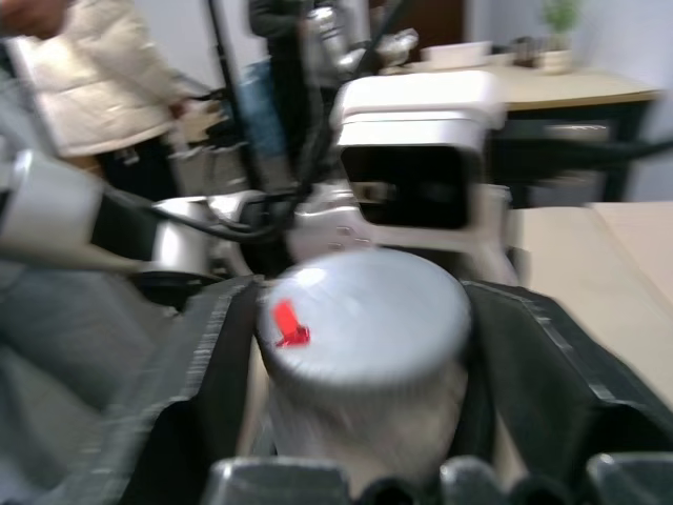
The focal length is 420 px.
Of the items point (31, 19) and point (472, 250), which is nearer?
point (472, 250)

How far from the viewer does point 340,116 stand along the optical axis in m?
0.127

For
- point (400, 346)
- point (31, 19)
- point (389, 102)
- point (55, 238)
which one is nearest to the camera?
point (400, 346)

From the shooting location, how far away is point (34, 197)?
23.1cm

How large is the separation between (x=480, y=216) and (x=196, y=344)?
0.328ft

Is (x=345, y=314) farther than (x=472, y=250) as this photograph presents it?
No

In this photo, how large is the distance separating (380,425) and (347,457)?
0.040 ft

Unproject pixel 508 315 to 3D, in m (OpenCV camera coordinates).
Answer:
(0.034, 0.012, 0.079)

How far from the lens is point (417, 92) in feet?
0.389

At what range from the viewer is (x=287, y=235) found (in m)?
0.236

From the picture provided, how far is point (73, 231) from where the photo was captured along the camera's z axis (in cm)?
24.2

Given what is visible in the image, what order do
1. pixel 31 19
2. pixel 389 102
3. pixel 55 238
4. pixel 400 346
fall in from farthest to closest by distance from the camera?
pixel 31 19 > pixel 55 238 > pixel 389 102 > pixel 400 346

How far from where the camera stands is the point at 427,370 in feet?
0.269

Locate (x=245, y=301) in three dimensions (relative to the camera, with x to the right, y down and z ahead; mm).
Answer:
(-18, 10, 87)

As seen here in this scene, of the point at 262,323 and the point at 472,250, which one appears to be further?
the point at 472,250

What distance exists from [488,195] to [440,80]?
3.9 cm

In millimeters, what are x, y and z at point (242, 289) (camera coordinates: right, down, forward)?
(-18, 8, 86)

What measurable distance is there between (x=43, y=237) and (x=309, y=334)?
220 mm

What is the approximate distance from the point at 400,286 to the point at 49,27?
1154 mm

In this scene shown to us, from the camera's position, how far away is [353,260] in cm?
12.1

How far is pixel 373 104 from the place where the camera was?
0.120 m

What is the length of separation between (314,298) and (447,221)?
0.060 metres

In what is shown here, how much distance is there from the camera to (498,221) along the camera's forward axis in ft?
0.475
